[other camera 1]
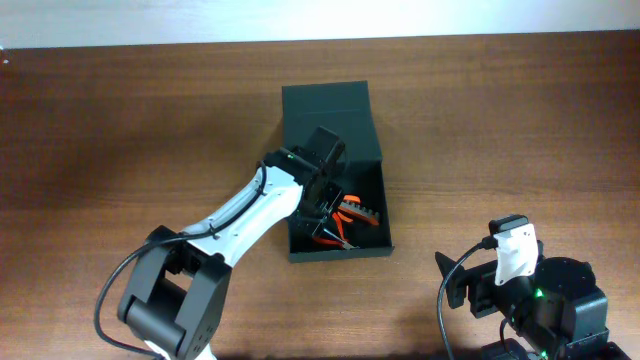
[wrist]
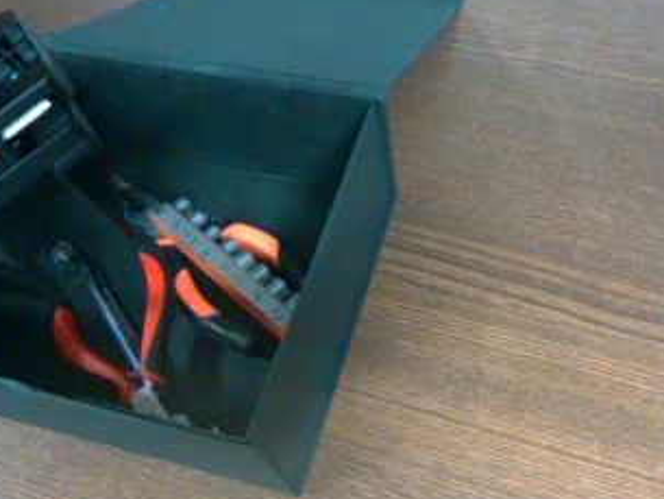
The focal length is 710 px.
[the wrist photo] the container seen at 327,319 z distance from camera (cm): 32.9
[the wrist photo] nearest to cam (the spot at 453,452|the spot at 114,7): spot at 453,452
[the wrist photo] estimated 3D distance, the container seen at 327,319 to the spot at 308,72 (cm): 12.9
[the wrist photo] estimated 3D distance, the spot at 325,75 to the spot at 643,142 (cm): 19.6
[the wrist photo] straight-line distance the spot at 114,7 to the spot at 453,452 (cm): 41.5
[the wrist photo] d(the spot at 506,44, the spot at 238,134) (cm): 19.4
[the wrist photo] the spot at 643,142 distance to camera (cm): 41.2
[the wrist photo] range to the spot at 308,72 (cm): 37.0
